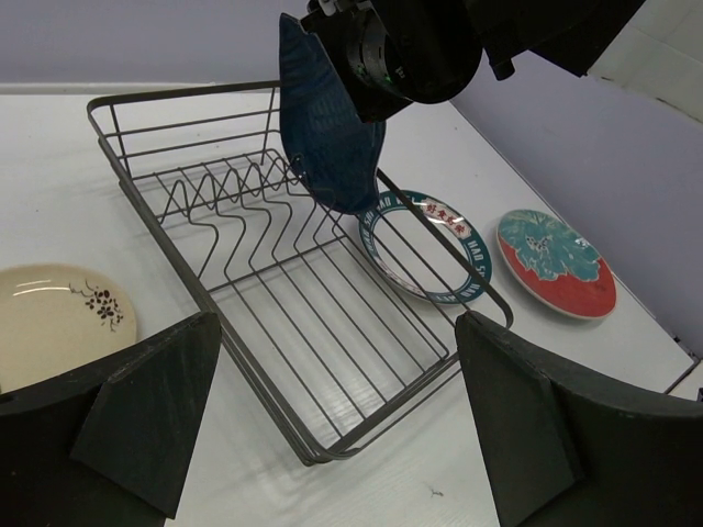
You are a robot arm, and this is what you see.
Query: Depth reading at the tines at x=243, y=192?
Result: 0.539 meters
Query: For this photo, is the cream plate at x=55, y=318 or the red plate at x=555, y=264 closer to the camera?
Result: The cream plate
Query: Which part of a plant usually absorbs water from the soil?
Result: The roots usually absorb water from the soil.
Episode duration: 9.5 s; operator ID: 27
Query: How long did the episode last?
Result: The episode lasted 9.5 seconds.
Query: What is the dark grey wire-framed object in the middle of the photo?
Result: A dish rack
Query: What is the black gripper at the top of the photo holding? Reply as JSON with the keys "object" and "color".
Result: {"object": "plate", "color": "dark blue"}
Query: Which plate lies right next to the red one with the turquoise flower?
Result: The white plate with the teal patterned rim lies right next to it.
